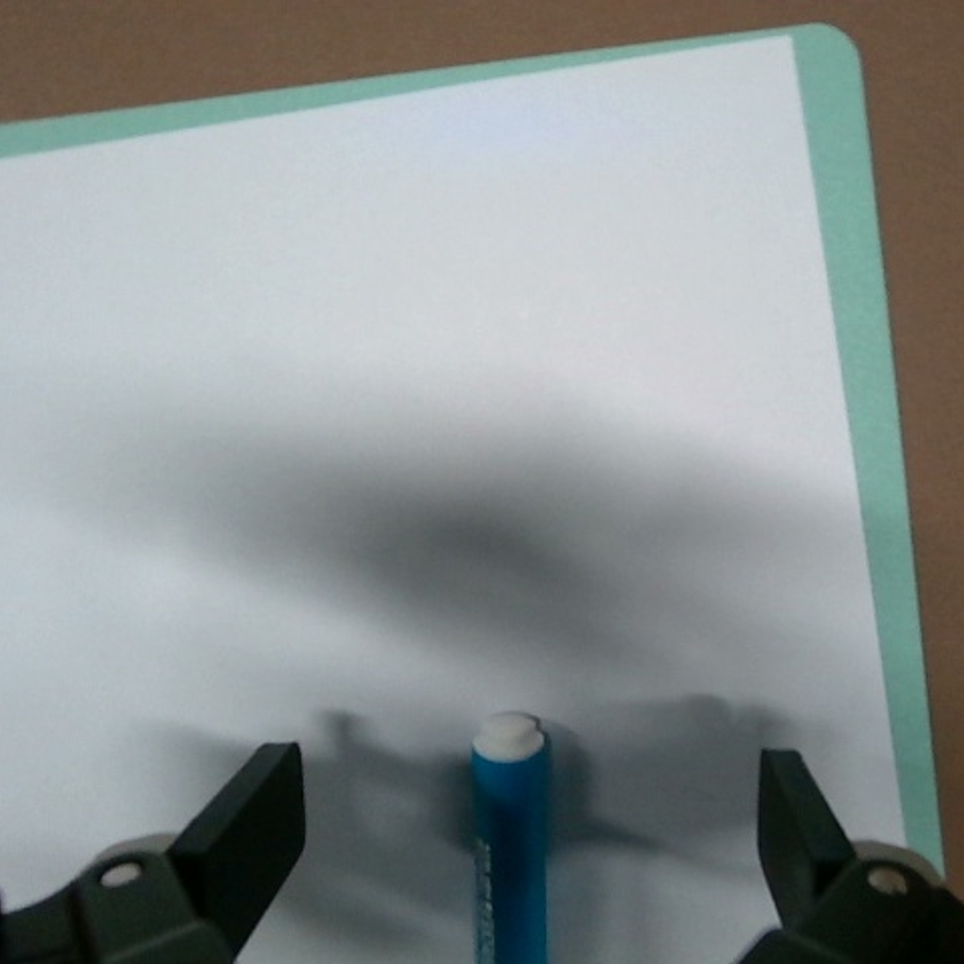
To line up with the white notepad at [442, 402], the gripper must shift left.
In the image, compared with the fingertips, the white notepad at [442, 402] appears higher.
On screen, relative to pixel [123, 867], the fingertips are higher.
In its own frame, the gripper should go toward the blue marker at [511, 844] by 0.6 centimetres left and 1.8 centimetres down.
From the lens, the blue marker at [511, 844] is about 16.6 centimetres away.
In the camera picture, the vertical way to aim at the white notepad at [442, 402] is up.
